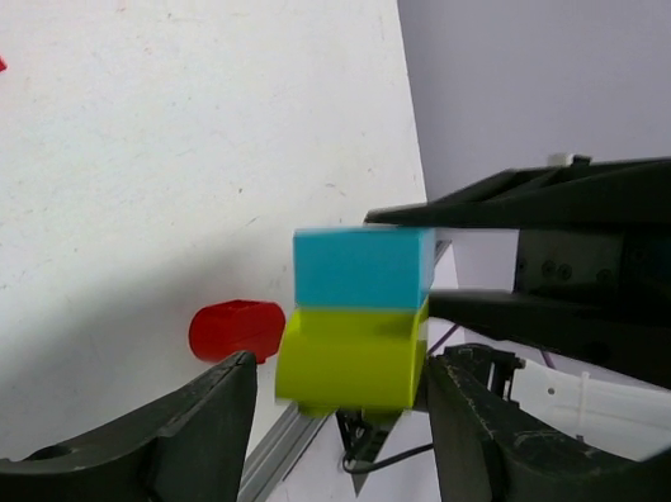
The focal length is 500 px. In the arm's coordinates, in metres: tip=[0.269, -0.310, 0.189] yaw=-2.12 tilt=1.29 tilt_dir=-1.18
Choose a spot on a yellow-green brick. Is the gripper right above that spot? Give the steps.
Yellow-green brick: pixel (348, 359)
Where the gripper would land: (10, 345)
Offset right in the picture ≈ -0.029 m (measured parallel to the ground, though from here the point appears right of the landing spot)
Offset up in the picture ≈ 0.005 m (measured parallel to the ground, though from here the point appears below the landing spot)
Picture right, in the arm's axes = (cos(yaw), sin(yaw)) = (cos(-2.12), sin(-2.12)) = (-0.522, -0.853)
Picture up, in the arm's axes = (-sin(yaw), cos(yaw)) = (0.853, -0.522)
Move = offset right × picture right + offset up × picture up = -0.029 × (-0.522, -0.853) + 0.005 × (0.853, -0.522) = (0.019, 0.022) m
New position = tip + move = (0.269, -0.310) + (0.019, 0.022) = (0.288, -0.288) m
Distance to move = √(0.019² + 0.022²) = 0.029 m
Lined up (within 0.02 m)? 0.029 ≥ 0.02, so no
